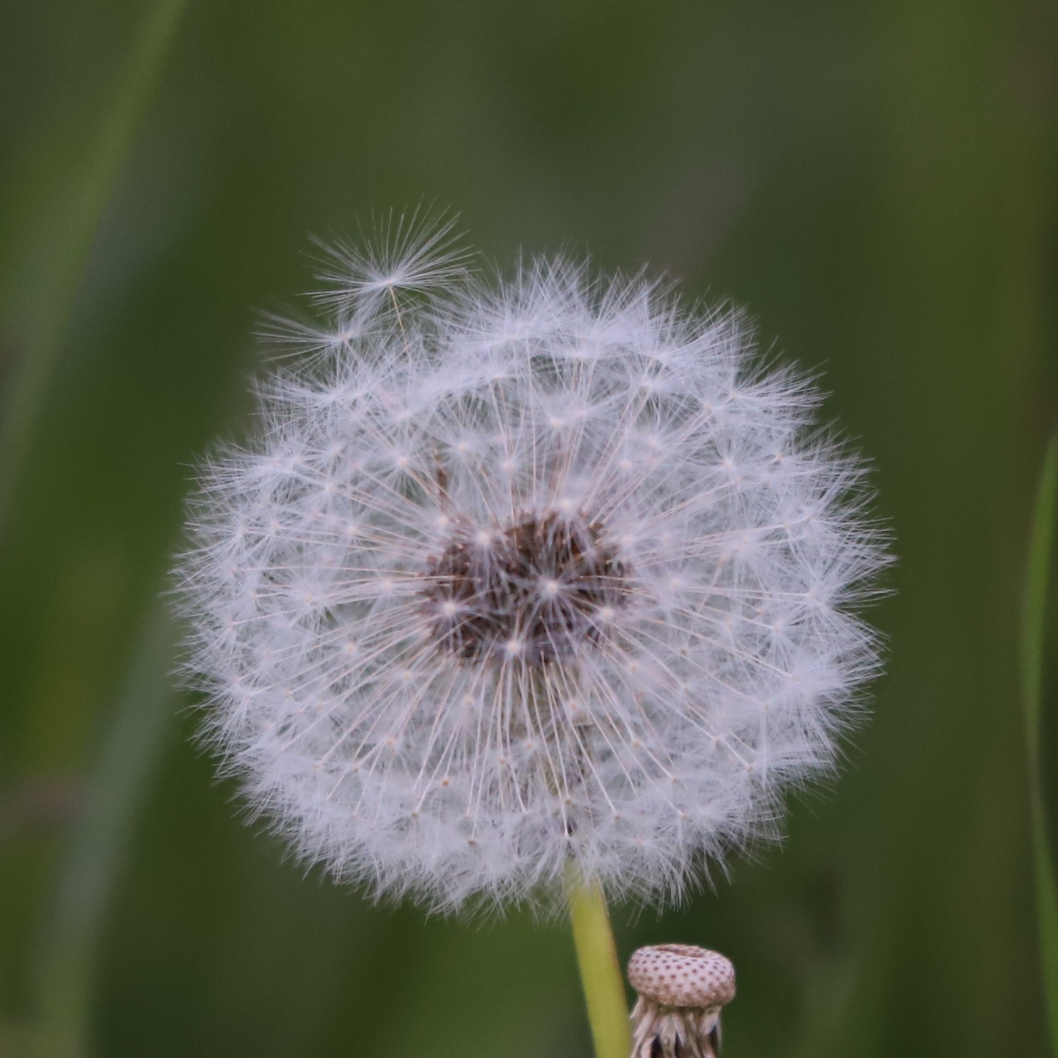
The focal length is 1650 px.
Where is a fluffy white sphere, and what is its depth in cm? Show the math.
Pixel: (528, 583)
Edges: (184, 594), (877, 567)
Apparent size = √((877 − 184)² + (594 − 567)²) = 694 px
Physical size ≈ 4.7 cm
Distance from the camera = focal length × physical size ÷ apparent size = 1650 × 4.7 ÷ 694 = 11.2 cm
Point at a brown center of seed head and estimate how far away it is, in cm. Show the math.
Pixel: (524, 590)
Edges: (426, 608), (627, 570)
Apparent size = √((627 − 426)² + (608 − 570)²) = 205 px
Physical size ≈ 1.3 cm
Distance from the camera = focal length × physical size ÷ apparent size = 1650 × 1.3 ÷ 205 = 10.5 cm
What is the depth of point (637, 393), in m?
0.115
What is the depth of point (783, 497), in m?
0.113
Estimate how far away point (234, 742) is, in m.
0.113
